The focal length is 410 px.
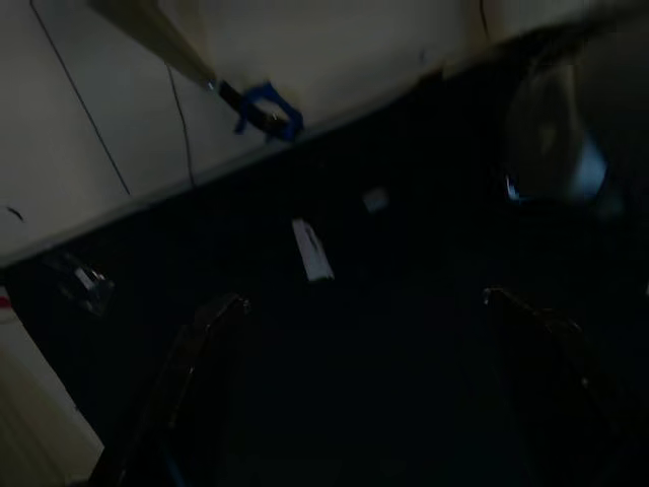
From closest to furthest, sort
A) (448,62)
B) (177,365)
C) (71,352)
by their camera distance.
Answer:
(177,365) < (448,62) < (71,352)

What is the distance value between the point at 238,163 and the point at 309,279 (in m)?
0.201

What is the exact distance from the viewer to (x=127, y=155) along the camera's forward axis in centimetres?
63.1

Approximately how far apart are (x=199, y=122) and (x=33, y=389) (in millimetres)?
644

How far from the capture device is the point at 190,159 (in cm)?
61.1

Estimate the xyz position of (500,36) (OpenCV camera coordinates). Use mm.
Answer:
(214, -259, 519)

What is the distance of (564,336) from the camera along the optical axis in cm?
8.0

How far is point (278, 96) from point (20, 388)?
77.2cm

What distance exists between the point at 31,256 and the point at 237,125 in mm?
461

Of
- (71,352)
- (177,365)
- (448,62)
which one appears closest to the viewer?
(177,365)

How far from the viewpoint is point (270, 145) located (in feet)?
1.928

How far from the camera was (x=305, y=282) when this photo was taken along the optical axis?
0.633 meters

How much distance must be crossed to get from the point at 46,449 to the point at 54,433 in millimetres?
51

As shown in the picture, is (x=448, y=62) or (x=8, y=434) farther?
(x=8, y=434)

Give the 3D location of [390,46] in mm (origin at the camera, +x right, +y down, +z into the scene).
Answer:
(80, -257, 543)

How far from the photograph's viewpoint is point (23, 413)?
83.0cm

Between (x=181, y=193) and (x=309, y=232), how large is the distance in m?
0.209

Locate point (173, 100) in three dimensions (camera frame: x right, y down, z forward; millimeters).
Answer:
(-224, -202, 590)

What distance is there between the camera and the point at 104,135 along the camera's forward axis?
629 millimetres

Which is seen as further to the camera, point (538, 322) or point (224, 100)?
point (224, 100)

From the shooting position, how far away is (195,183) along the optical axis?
624 mm

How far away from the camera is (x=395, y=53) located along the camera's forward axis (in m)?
0.544

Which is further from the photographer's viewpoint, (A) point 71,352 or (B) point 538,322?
(A) point 71,352
